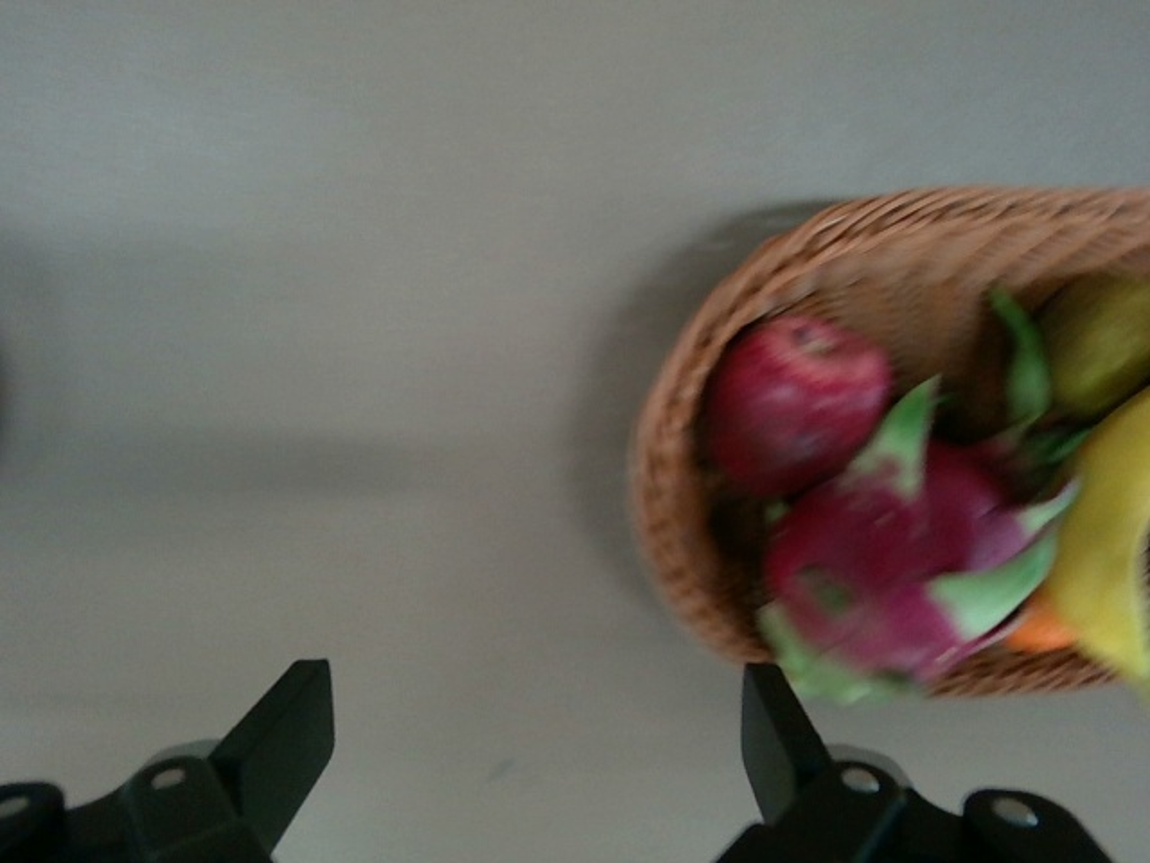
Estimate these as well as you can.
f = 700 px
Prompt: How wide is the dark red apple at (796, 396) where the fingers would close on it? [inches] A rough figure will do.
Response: 3 inches

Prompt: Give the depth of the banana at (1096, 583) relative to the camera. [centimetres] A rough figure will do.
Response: 30 centimetres

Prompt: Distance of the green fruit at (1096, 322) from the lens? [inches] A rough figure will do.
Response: 12 inches

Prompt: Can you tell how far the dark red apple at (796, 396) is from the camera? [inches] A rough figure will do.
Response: 11 inches

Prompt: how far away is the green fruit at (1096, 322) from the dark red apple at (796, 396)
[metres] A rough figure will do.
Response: 0.15 metres

